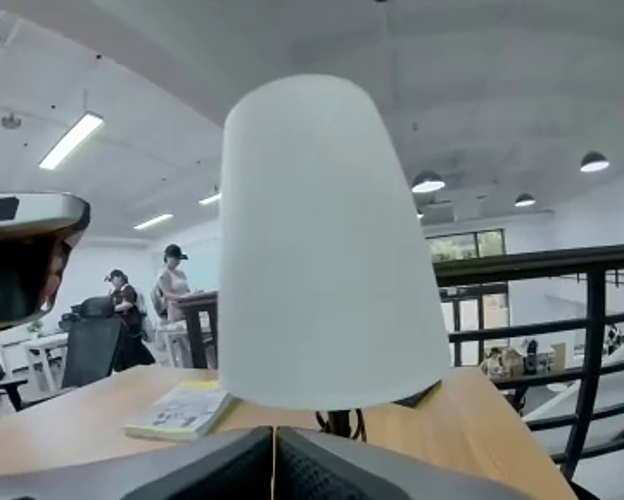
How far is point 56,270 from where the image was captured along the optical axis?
0.527 ft

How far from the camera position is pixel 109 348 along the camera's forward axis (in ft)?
3.343

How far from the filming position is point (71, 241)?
0.172 m

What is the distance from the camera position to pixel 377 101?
402.1 cm

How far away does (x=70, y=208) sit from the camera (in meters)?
0.151

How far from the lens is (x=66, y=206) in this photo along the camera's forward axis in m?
0.149

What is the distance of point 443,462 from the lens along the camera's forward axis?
0.893ft
